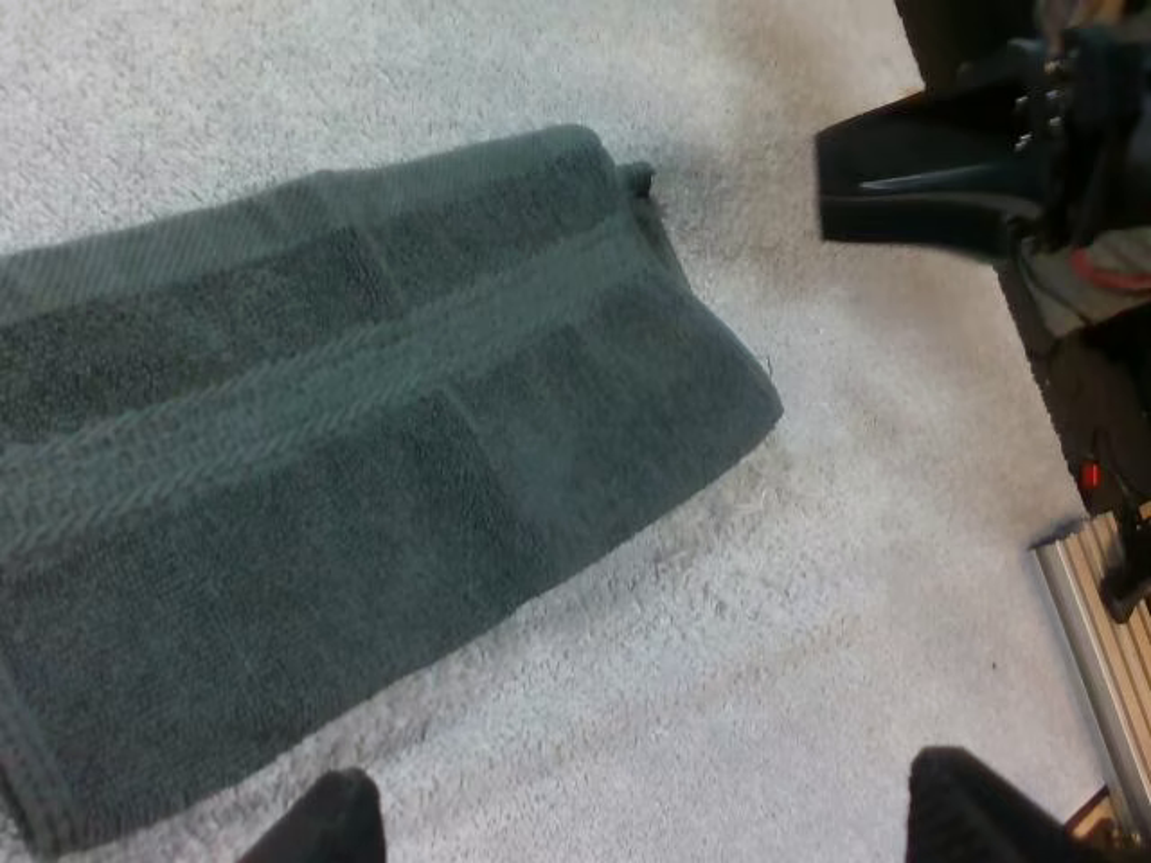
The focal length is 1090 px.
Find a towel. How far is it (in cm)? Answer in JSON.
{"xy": [326, 414], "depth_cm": 30.1}
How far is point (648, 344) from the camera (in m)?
0.39
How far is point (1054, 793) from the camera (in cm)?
49.2
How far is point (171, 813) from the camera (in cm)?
24.9
